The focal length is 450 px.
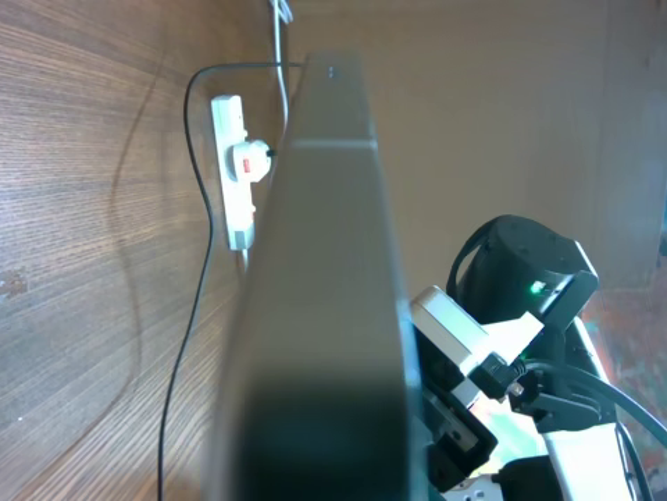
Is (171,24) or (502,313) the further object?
(171,24)

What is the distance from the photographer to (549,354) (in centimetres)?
30.1

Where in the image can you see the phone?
(327, 279)

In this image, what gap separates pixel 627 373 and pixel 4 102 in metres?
2.979

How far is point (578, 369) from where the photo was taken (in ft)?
1.004

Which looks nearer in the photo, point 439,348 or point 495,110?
point 439,348

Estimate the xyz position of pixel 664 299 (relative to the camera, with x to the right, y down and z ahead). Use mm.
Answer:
(1775, 264, 2387)

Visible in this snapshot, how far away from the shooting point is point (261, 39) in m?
0.761

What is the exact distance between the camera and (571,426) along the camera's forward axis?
312mm

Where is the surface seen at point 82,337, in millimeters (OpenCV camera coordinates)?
(-184, 64, 329)

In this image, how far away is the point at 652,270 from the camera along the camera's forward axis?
992 mm

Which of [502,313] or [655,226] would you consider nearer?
[502,313]

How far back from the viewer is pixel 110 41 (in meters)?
0.359

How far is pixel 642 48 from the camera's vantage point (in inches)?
34.75

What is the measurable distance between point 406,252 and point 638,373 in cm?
223.0

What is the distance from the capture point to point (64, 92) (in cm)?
30.9

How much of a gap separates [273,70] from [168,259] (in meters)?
0.508

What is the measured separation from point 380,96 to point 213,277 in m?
0.568
